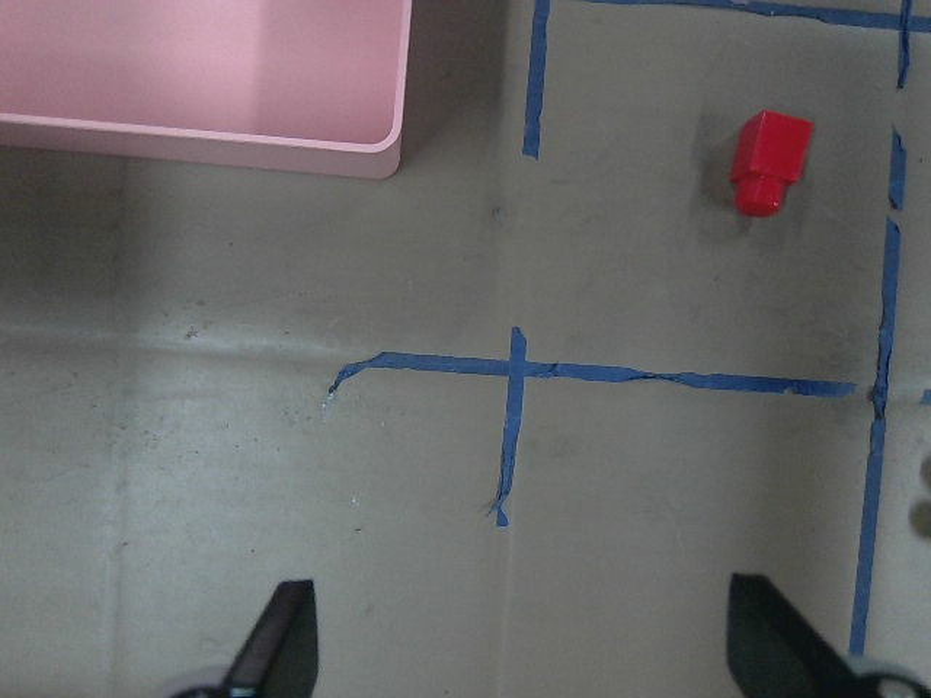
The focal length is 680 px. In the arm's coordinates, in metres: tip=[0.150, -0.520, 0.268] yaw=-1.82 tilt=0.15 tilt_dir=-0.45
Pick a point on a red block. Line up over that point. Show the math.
Red block: at (774, 138)
Spot straight below the gripper: (476, 455)
Offset right in the picture ≈ 0.178 m
Offset up in the picture ≈ 0.188 m
Picture right, in the arm's axes = (cos(yaw), sin(yaw)) = (cos(-1.82), sin(-1.82)) = (-0.247, -0.969)
Picture up, in the arm's axes = (-sin(yaw), cos(yaw)) = (0.969, -0.247)
Move = offset right × picture right + offset up × picture up = 0.178 × (-0.247, -0.969) + 0.188 × (0.969, -0.247) = (0.138, -0.219) m
Goal = tip + move = (0.150, -0.520) + (0.138, -0.219) = (0.288, -0.739) m
Length of the move = √(0.138² + (-0.219)²) = 0.259 m
Lined up to begin with (within 0.02 m)? 0.259 ≥ 0.02, so no
